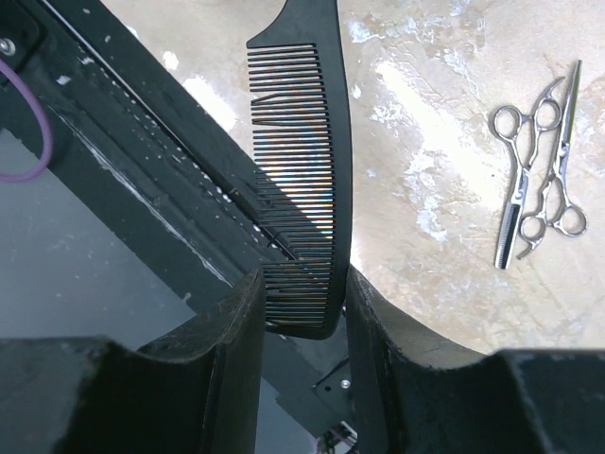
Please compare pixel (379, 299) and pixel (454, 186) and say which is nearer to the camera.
pixel (379, 299)
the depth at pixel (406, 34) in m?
about 0.303 metres
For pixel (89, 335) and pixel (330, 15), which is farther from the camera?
pixel (89, 335)
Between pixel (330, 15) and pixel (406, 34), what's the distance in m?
about 0.217 metres
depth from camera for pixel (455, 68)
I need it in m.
about 0.306 metres
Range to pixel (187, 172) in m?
about 0.348 metres
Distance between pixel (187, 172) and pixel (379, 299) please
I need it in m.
about 0.286 metres
